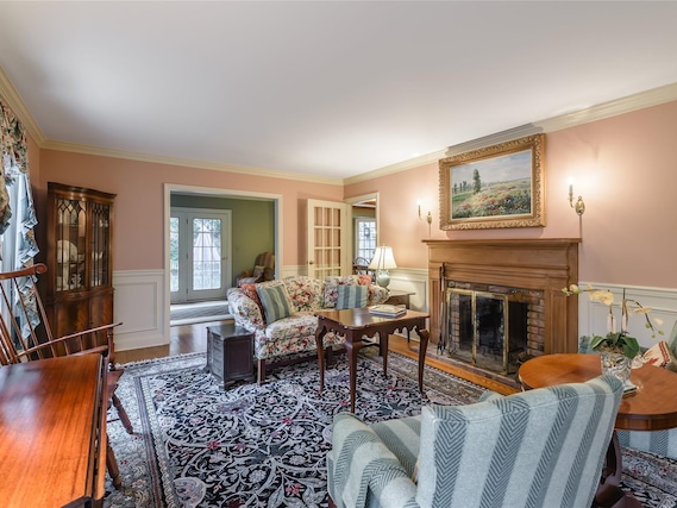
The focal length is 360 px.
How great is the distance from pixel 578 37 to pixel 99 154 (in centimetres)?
482

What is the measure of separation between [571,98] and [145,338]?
521cm

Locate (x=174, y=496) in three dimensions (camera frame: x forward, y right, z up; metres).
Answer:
(1.81, -0.83, -1.23)

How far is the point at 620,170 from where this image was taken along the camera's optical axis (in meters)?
2.95

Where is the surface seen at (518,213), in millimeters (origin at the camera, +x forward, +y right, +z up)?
(3669, 1853, 416)

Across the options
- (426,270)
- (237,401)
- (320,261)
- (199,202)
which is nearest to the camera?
(237,401)

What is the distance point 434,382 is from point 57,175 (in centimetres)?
467

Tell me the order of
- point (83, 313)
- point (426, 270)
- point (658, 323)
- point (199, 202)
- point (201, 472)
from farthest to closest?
point (199, 202) > point (426, 270) > point (83, 313) > point (201, 472) > point (658, 323)

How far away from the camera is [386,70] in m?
2.43

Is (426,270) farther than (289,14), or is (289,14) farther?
(426,270)

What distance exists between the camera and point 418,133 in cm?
377

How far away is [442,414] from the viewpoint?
0.79 metres

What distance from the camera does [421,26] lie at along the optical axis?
195cm

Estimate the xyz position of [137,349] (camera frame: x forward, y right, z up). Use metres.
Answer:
(4.42, -2.50, -1.18)

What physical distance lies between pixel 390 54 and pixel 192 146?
287cm

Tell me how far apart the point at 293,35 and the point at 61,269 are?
336cm

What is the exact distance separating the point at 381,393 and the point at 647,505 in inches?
68.1

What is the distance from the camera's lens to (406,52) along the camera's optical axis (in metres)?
2.21

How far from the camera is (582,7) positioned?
5.88 ft

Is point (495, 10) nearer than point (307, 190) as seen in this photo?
Yes

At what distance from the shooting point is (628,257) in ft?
9.54

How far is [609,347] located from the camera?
1622 millimetres

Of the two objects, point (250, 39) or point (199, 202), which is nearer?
point (250, 39)
